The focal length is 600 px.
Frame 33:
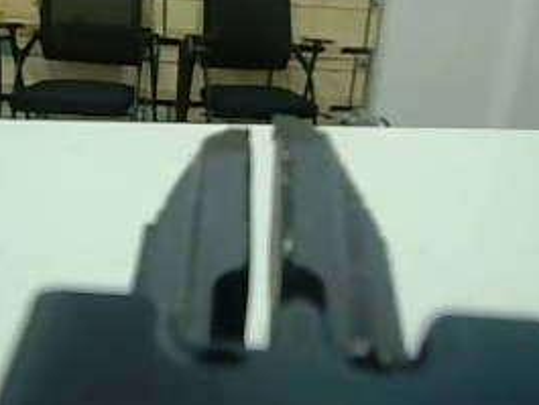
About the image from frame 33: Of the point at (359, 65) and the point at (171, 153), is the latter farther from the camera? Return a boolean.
False
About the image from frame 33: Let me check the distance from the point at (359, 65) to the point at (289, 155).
I'd say 298.5 cm.
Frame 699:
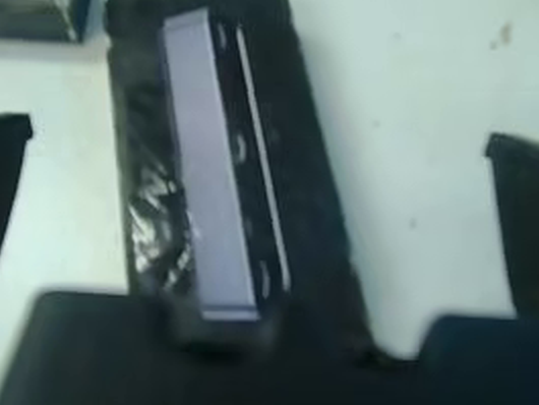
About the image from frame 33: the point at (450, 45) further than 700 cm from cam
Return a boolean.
False
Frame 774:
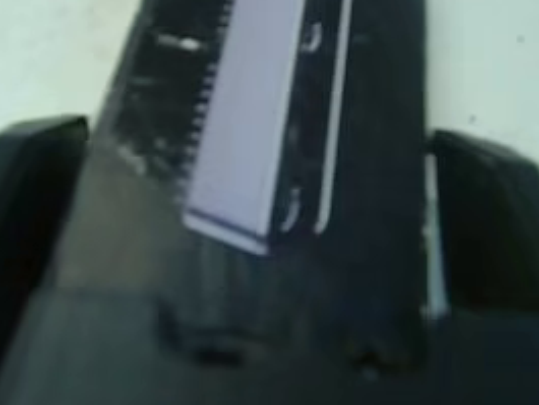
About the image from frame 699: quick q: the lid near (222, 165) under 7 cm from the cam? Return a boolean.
False
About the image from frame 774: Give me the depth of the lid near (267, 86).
That's 10.5 cm.
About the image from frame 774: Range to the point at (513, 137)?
Estimated at 14.9 cm.
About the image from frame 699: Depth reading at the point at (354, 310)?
13.4 cm from the camera.
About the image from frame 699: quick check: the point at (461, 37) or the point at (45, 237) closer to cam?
the point at (45, 237)
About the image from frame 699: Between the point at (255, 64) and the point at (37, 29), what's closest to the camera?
The point at (255, 64), I think.
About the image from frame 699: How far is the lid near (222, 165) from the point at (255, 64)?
I'd say 3.2 cm.
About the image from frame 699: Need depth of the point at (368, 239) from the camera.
17.0 cm.
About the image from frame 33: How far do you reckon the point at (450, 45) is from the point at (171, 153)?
That's roughly 250.0 cm.
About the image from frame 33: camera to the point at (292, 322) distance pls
Approximately 6.9 cm.
